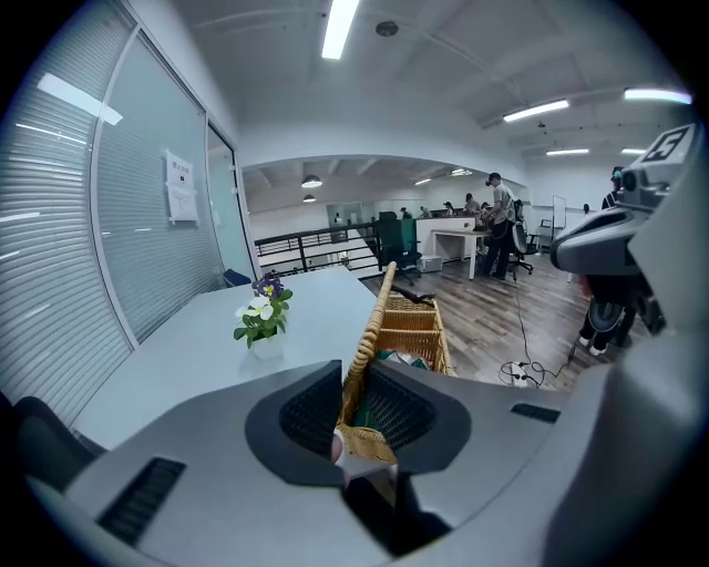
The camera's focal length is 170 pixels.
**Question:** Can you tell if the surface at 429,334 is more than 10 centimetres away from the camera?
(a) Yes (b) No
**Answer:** a

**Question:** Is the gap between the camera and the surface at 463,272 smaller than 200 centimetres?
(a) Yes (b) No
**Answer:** b

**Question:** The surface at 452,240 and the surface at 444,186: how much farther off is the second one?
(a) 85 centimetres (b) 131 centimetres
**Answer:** b

